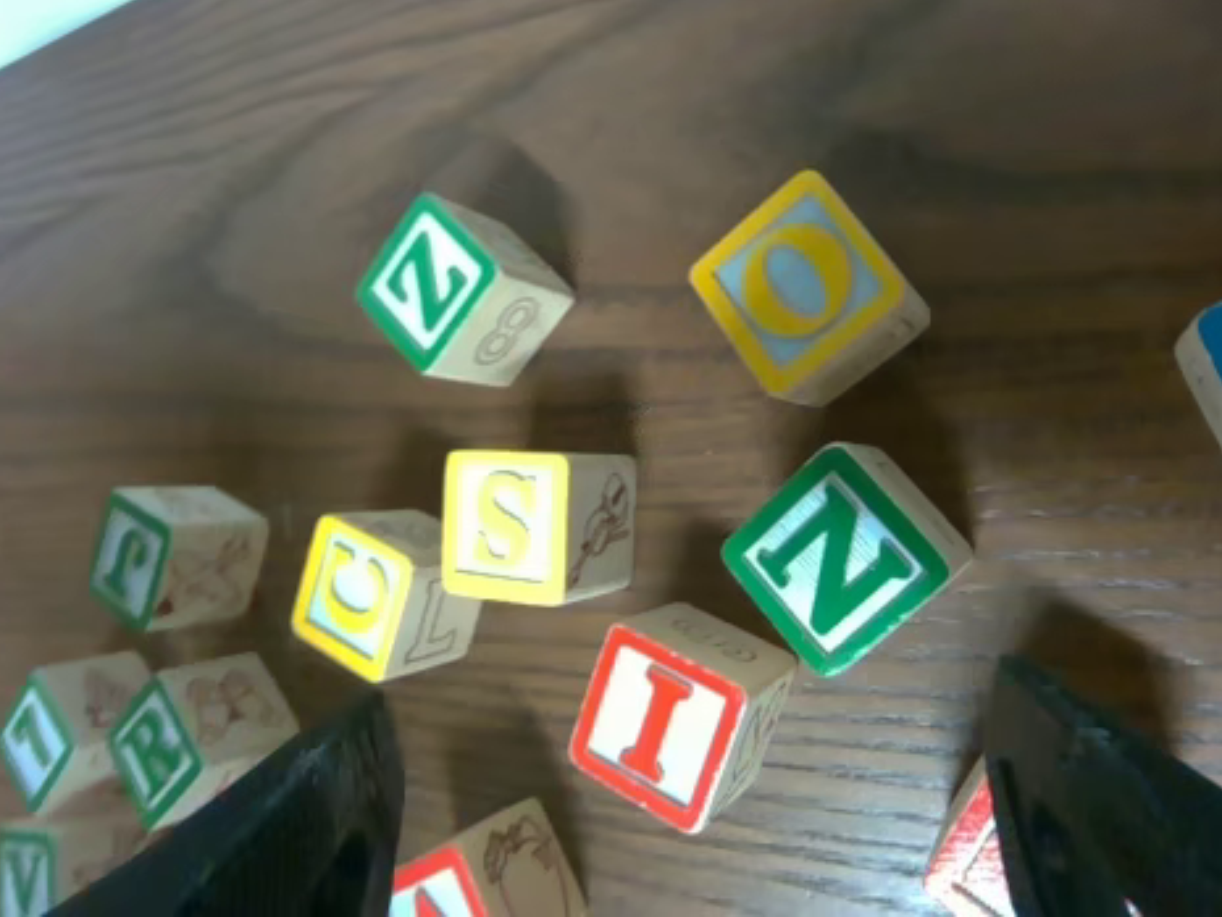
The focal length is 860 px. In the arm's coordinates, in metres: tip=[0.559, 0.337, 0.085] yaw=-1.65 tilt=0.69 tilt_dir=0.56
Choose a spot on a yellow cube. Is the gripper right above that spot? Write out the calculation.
Yellow cube: pixel (810, 298)
Where the gripper would land: (814, 678)
Gap right in the image ≈ 0.002 m
Gap up in the image ≈ 0.064 m
Image right, in the arm's axes = (cos(yaw), sin(yaw)) = (cos(-1.65), sin(-1.65)) = (-0.079, -0.997)
Image up, in the arm's axes = (-sin(yaw), cos(yaw)) = (0.997, -0.079)
Move = gap right * image right + gap up * image up = 0.002 * (-0.079, -0.997) + 0.064 * (0.997, -0.079) = (0.064, -0.007) m
New position = tip + move = (0.559, 0.337) + (0.064, -0.007) = (0.623, 0.330) m
Length of the move = sqrt(0.064^2 + (-0.007)^2) = 0.064 m
Lined up (within 0.02 m)? 0.064 >= 0.02, so no
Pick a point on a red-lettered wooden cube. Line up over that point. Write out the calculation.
Red-lettered wooden cube: pixel (692, 681)
Where the gripper would land: (814, 678)
Gap right in the image ≈ -0.022 m
Gap up in the image ≈ -0.003 m
Image right, in the arm's axes = (cos(yaw), sin(yaw)) = (cos(-1.65), sin(-1.65)) = (-0.079, -0.997)
Image up, in the arm's axes = (-sin(yaw), cos(yaw)) = (0.997, -0.079)
Move = gap right * image right + gap up * image up = -0.022 * (-0.079, -0.997) + (-0.003) * (0.997, -0.079) = (-0.001, 0.022) m
New position = tip + move = (0.559, 0.337) + (-0.001, 0.022) = (0.558, 0.359) m
Length of the move = sqrt((-0.001)^2 + 0.022^2) = 0.022 m
Already lined up (within 0.02 m)? 0.022 >= 0.02, so no
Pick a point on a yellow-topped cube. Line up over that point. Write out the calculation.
Yellow-topped cube: pixel (534, 505)
Where the gripper would land: (814, 678)
Gap right in the image ≈ -0.056 m
Gap up in the image ≈ 0.029 m
Image right, in the arm's axes = (cos(yaw), sin(yaw)) = (cos(-1.65), sin(-1.65)) = (-0.079, -0.997)
Image up, in the arm's axes = (-sin(yaw), cos(yaw)) = (0.997, -0.079)
Move = gap right * image right + gap up * image up = -0.056 * (-0.079, -0.997) + 0.029 * (0.997, -0.079) = (0.033, 0.054) m
New position = tip + move = (0.559, 0.337) + (0.033, 0.054) = (0.592, 0.391) m
Length of the move = sqrt(0.033^2 + 0.054^2) = 0.063 m
Already lined up (within 0.02 m)? 0.063 >= 0.02, so no
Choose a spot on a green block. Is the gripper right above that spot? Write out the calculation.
Green block: pixel (839, 566)
Where the gripper would land: (814, 678)
Gap right in the image ≈ 0.006 m
Gap up in the image ≈ 0.018 m
Image right, in the arm's axes = (cos(yaw), sin(yaw)) = (cos(-1.65), sin(-1.65)) = (-0.079, -0.997)
Image up, in the arm's axes = (-sin(yaw), cos(yaw)) = (0.997, -0.079)
Move = gap right * image right + gap up * image up = 0.006 * (-0.079, -0.997) + 0.018 * (0.997, -0.079) = (0.017, -0.007) m
New position = tip + move = (0.559, 0.337) + (0.017, -0.007) = (0.576, 0.330) m
Length of the move = sqrt(0.017^2 + (-0.007)^2) = 0.018 m
Lined up (within 0.02 m)? 0.018 < 0.02, so yes
